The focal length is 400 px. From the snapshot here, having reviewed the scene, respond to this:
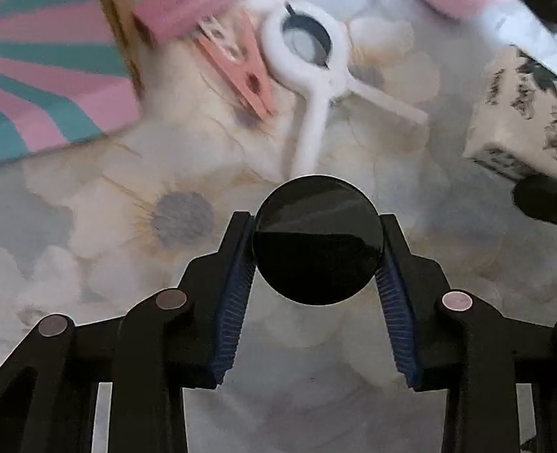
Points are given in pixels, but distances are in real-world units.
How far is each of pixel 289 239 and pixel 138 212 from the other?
0.323 ft

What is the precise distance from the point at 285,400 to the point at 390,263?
98 mm

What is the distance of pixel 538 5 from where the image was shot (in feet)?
0.693

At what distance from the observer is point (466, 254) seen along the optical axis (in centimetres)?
18.4

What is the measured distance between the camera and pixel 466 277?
18.2cm

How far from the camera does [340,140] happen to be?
0.192 metres

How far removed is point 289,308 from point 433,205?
8.6 centimetres

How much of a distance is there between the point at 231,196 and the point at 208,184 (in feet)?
0.041

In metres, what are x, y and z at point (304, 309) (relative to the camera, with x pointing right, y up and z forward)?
(0.011, -0.037, 0.176)

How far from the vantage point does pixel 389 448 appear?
0.163 meters

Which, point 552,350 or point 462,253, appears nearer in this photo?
point 552,350

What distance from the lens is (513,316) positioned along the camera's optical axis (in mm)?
176

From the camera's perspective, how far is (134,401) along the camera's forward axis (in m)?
0.063

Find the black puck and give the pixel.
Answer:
[317,240]

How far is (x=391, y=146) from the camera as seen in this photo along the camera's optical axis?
0.634ft

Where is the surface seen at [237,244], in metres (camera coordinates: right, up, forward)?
(-0.011, -0.005, 0.111)

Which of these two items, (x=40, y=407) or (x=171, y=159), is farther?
(x=171, y=159)
